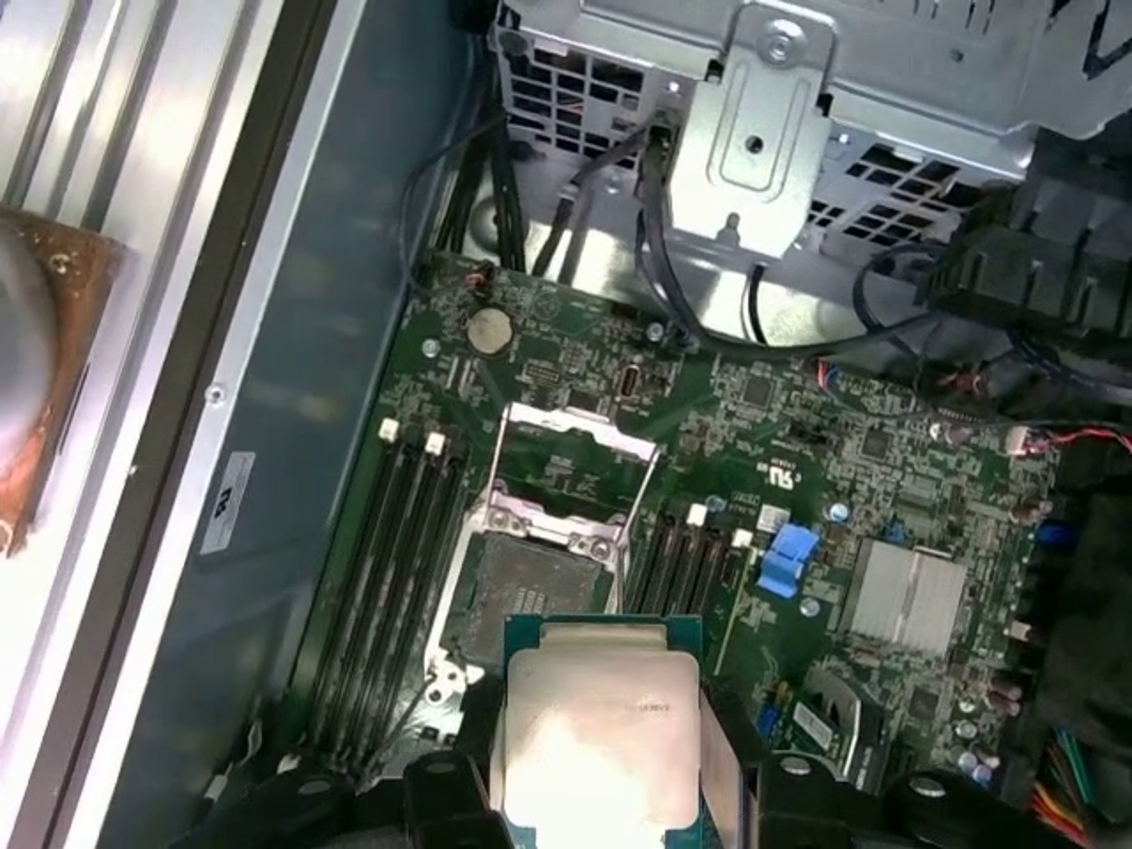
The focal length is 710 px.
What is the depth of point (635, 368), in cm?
30.2
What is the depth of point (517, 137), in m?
0.325
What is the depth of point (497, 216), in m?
0.327
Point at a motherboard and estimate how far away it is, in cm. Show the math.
Location: (481, 407)
Endpoints: (345, 495), (995, 679)
Size in the image = sqrt((995 - 345)^2 + (679 - 495)^2) = 676 px
Physical size: about 30.0 cm
Depth = focal length * physical size / size in the image = 710 * 30.0 / 676 = 31.5 cm
